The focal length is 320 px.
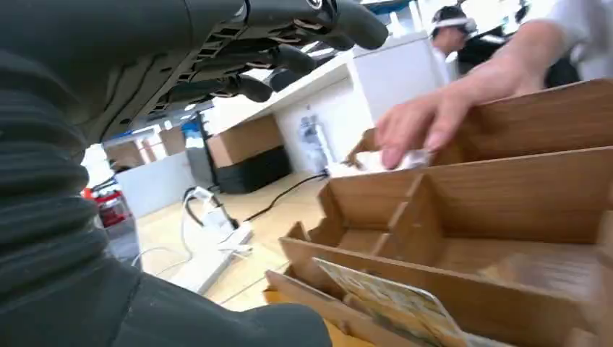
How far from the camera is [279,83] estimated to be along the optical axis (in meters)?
0.79

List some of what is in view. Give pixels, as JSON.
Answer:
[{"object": "box", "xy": [506, 189]}, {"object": "card", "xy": [395, 303]}]
